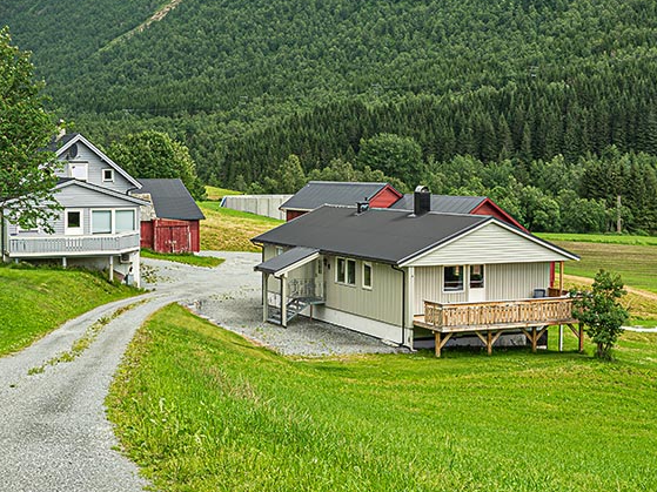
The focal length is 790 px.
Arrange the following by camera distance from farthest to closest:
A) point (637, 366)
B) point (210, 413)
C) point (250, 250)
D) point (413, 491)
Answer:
point (250, 250), point (637, 366), point (210, 413), point (413, 491)

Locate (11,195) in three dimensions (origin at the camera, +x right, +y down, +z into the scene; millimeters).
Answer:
(-15611, -2468, 38000)

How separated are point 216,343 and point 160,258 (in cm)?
3616

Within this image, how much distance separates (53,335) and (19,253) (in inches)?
811

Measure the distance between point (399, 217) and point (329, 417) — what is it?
89.1ft

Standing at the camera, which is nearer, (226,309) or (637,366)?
(637,366)

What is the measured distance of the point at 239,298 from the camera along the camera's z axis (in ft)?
152

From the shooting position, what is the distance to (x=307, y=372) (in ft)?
88.2

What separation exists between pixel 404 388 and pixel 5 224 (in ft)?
98.6

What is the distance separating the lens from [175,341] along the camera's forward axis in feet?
82.7

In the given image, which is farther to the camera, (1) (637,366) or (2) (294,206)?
(2) (294,206)

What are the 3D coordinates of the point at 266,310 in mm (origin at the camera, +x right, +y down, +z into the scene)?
(-3279, 3316, 41375)

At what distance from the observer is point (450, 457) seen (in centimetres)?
1245

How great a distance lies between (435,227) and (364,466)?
28042 millimetres

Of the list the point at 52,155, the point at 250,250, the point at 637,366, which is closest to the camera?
the point at 637,366

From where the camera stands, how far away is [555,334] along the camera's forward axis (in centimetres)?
3991

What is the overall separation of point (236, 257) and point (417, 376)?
136 feet

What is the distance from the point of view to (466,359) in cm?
3407

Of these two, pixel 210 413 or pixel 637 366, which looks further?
pixel 637 366

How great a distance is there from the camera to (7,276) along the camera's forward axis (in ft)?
117

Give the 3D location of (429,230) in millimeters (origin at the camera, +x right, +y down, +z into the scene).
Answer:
(4638, -748, 37406)

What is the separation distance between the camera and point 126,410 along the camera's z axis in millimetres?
13110

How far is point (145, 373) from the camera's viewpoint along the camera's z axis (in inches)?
674
